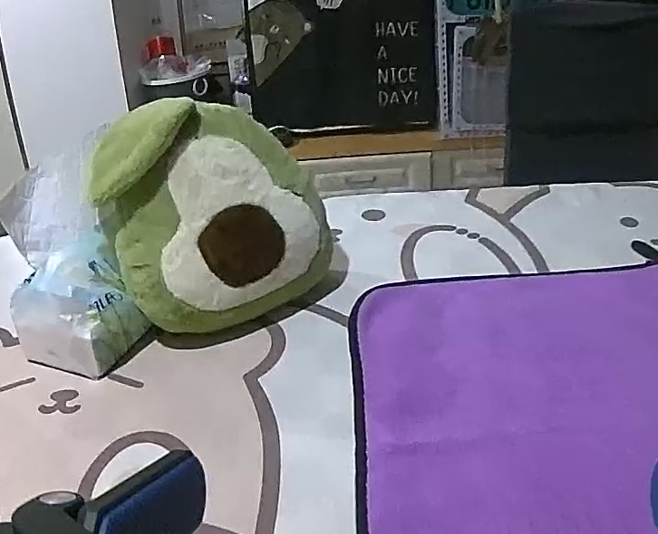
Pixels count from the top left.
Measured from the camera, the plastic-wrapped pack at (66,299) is 48.5 cm away.
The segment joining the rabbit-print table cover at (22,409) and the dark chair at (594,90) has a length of 119.4 cm.
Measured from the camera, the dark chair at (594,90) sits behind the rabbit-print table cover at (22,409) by 78.2 cm.
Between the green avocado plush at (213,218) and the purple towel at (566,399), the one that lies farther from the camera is the green avocado plush.
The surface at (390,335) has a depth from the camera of 51.3 cm.
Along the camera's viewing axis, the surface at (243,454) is 42.9 cm out.
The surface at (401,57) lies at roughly 215.4 cm from the camera.
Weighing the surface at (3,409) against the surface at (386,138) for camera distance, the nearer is the surface at (3,409).
